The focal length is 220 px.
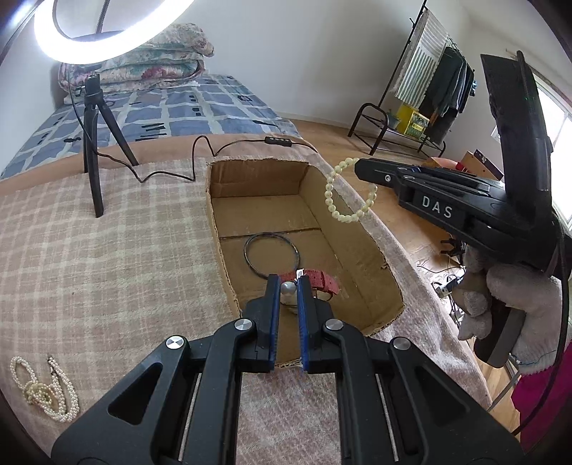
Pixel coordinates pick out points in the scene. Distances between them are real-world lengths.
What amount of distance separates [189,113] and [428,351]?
817 millimetres

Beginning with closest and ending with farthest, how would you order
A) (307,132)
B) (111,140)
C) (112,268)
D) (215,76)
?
(112,268)
(111,140)
(215,76)
(307,132)

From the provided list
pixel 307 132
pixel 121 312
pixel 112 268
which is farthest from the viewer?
pixel 307 132

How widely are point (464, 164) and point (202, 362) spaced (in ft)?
6.50

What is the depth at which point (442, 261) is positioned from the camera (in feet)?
3.14

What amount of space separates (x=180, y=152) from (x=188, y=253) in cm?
24.4

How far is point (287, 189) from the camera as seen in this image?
1.191ft

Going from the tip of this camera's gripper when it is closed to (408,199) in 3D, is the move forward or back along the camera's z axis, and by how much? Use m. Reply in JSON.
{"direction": "back", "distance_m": 0.026}

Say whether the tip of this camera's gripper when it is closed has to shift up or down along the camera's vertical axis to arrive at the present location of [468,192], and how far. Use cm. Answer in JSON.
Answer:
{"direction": "up", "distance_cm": 5.1}

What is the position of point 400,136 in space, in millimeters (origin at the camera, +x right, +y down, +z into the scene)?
(1349, -1053, 2217)

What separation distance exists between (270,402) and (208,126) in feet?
2.00

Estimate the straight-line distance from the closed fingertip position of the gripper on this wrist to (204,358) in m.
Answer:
0.07

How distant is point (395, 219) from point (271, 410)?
111.4 cm

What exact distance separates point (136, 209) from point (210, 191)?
0.382 ft

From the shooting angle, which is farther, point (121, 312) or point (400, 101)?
point (400, 101)

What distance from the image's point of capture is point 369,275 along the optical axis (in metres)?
0.26

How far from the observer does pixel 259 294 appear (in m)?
0.23

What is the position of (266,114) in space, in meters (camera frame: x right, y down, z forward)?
(-0.074, -0.400, 0.724)

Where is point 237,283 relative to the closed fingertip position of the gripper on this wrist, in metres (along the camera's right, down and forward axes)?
(-0.055, 0.029, 0.105)

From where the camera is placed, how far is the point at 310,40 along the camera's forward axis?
3.993 feet

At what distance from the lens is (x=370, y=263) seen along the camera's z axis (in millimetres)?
259

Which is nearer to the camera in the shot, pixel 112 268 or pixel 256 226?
pixel 112 268

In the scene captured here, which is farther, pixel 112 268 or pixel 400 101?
pixel 400 101

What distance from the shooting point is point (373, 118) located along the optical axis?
5.689 feet

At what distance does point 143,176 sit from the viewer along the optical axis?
310 mm

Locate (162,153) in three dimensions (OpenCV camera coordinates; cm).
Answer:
(-24.3, -14.0, 36.5)

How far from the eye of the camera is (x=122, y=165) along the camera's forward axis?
0.31m
